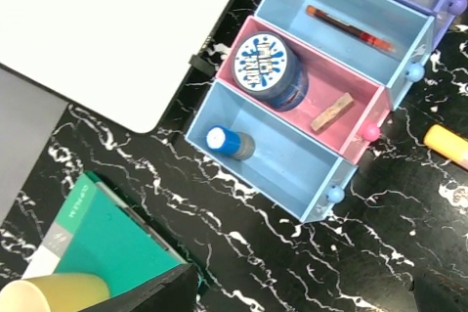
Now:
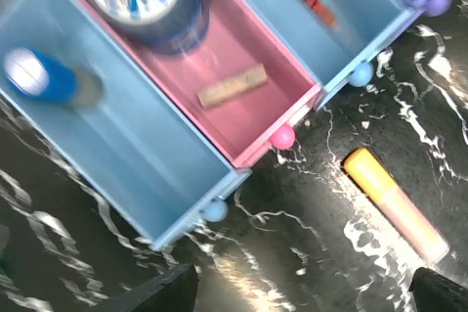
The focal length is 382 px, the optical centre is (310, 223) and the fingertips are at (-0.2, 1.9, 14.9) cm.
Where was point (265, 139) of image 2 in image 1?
[354, 133]
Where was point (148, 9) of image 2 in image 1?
[270, 78]
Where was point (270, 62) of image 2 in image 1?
[353, 89]
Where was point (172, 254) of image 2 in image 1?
[316, 240]
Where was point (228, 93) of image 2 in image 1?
[329, 118]
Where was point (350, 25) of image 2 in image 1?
[402, 45]
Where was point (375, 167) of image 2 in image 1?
[449, 135]
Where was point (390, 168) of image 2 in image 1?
[464, 134]
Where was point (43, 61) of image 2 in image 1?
[224, 130]
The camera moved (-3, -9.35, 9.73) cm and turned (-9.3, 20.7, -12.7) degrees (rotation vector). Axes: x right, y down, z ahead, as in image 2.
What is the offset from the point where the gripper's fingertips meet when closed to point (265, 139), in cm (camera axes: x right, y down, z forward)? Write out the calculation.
In image 1: (354, 133)
Lens distortion: small
With the camera's turn undone = (354, 133) rotated by (9.3, -20.7, 12.7) degrees = (241, 59)
Disparity in y = 59 - 139 = -80 px
Pixels from centre = 59 - 223 = -164 px
Depth = (focal length * move down - pixels from centre * move ahead) / disparity = (382 * (-9.35) - (-164) * 9.73) / (-80) = (-3571.7 - (-1595.72)) / (-80) = -1975.98 / (-80) = 24.7 cm
Right of the camera = (x - centre x) * depth / focal length = (265 - 310) * 24.7 / 382 = -2.9 cm
Down from the camera = (y - centre y) * depth / focal length = (139 - 223) * 24.7 / 382 = -5.4 cm
Offset = (right, down, depth) - fingertips = (-2.9, -5.4, 24.7) - (-0.2, 1.9, 14.9) = (-2.7, -7.3, 9.8) cm
Is that point where the fingertips would close? no
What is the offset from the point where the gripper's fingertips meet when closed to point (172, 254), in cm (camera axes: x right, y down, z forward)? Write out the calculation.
In image 1: (316, 240)
Lens distortion: small
With the camera's turn undone = (316, 240) rotated by (9.3, -20.7, 12.7) degrees = (176, 161)
Disparity in y = 161 - 254 = -93 px
Pixels from centre = 161 - 223 = -62 px
Depth = (focal length * move down - pixels from centre * move ahead) / disparity = (382 * (-9.35) - (-62) * 9.73) / (-93) = (-3571.7 - (-603.26)) / (-93) = -2968.44 / (-93) = 31.9 cm
Right of the camera = (x - centre x) * depth / focal length = (172 - 310) * 31.9 / 382 = -11.5 cm
Down from the camera = (y - centre y) * depth / focal length = (254 - 223) * 31.9 / 382 = 2.6 cm
Offset = (right, down, depth) - fingertips = (-11.5, 2.6, 31.9) - (-0.2, 1.9, 14.9) = (-11.3, 0.7, 17.0) cm
Is that point where the fingertips would close? no
